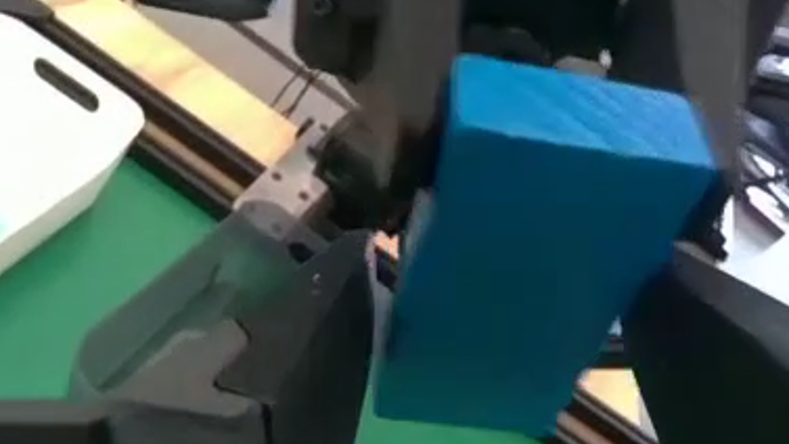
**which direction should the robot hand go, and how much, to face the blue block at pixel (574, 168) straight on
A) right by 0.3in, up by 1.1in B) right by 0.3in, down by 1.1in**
A

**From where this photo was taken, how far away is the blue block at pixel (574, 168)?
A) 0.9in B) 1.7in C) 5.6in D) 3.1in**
D

